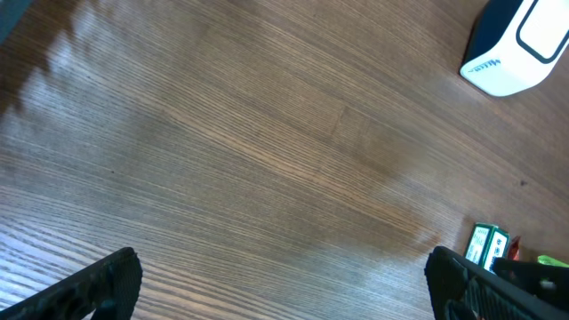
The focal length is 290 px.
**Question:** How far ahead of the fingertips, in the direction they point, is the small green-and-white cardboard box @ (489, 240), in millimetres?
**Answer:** 207 mm

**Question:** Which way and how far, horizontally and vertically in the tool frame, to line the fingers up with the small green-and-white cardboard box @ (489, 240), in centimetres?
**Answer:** right 25.5 cm; down 17.5 cm

